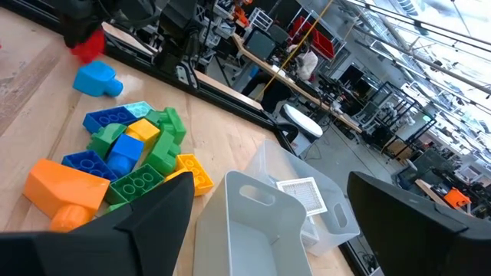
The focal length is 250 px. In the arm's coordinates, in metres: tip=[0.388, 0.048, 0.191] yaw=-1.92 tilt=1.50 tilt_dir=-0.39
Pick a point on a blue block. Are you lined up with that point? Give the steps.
Blue block: at (96, 83)
Where the gripper would land, going straight down: below the picture
Error right in the picture ≈ -0.193 m
Error up in the picture ≈ 0.278 m
Picture right, in the arm's axes = (cos(yaw), sin(yaw)) = (cos(-1.92), sin(-1.92)) = (-0.342, -0.940)
Picture up, in the arm's axes = (-sin(yaw), cos(yaw)) = (0.940, -0.342)
Move = error right × picture right + error up × picture up = -0.193 × (-0.342, -0.940) + 0.278 × (0.940, -0.342) = (0.327, 0.086) m
Goal = tip + move = (0.388, 0.048) + (0.327, 0.086) = (0.715, 0.134) m
Distance to move = √(0.327² + 0.086²) = 0.338 m
Lined up (within 0.02 m)? 0.338 ≥ 0.02, so no
